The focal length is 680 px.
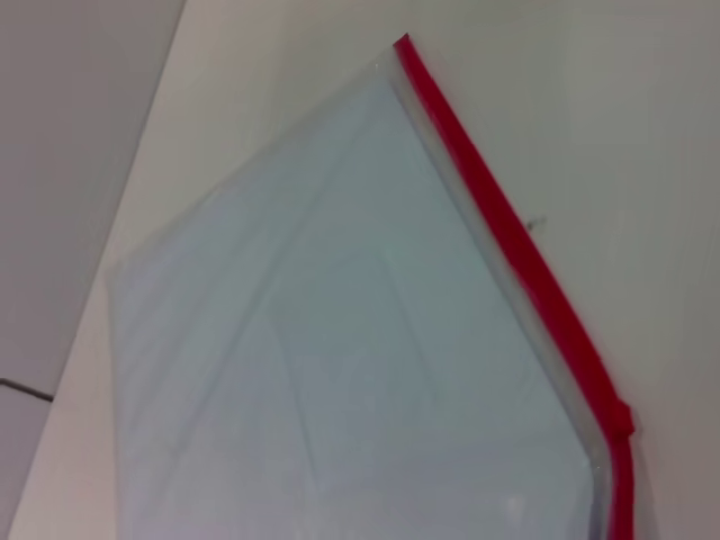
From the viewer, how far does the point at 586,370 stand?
0.22 metres

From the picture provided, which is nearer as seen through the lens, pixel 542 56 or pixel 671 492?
pixel 671 492

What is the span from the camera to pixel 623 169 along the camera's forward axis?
25.2cm

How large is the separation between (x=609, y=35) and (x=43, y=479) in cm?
35.2

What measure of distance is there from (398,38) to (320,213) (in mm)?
109

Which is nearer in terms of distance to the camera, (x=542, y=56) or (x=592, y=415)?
(x=592, y=415)

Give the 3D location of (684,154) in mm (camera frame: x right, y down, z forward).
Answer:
(115, -41, 240)

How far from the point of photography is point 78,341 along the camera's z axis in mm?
415

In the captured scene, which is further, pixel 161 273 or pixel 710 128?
pixel 161 273

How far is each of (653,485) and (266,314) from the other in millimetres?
187

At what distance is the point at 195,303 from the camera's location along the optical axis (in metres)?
0.36

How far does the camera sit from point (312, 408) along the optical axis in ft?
0.93

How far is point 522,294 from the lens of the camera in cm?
25.1

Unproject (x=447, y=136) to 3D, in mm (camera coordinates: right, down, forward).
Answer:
(43, -62, 312)

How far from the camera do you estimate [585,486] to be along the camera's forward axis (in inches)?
8.10

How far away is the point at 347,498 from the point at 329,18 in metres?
0.29

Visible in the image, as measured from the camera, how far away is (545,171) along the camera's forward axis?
0.27 m

